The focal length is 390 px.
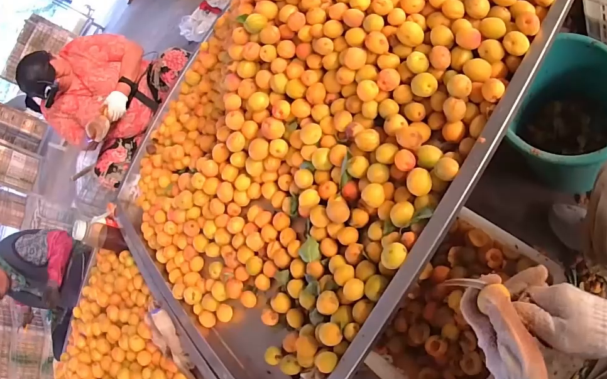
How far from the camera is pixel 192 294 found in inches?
30.07

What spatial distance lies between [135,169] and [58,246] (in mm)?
497

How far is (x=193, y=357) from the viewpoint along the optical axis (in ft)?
2.388

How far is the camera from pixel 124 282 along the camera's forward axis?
0.996 meters

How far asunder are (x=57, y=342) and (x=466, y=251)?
164.4 centimetres

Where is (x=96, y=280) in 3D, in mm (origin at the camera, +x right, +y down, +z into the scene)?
(-712, 277, 1147)

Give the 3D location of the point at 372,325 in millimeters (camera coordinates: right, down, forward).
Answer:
(93, 188, 503)

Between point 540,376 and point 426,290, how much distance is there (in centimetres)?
41.3

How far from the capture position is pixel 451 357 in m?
0.584

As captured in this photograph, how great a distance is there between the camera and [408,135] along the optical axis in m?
0.564

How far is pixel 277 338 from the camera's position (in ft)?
2.219

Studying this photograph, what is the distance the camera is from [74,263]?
140.8 cm

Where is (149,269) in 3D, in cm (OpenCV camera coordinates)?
(-38.9, 18.7, 89.4)

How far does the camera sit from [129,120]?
54.09 inches

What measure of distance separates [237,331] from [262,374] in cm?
11.2

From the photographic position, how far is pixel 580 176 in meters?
0.735
